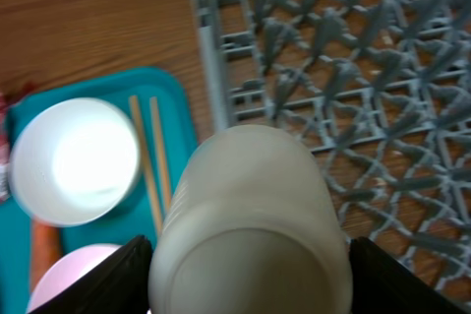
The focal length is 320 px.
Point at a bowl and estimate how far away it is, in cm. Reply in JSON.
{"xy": [73, 167], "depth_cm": 33.1}
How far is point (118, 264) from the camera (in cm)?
7.4
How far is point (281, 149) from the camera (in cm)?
11.5
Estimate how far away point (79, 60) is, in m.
0.374
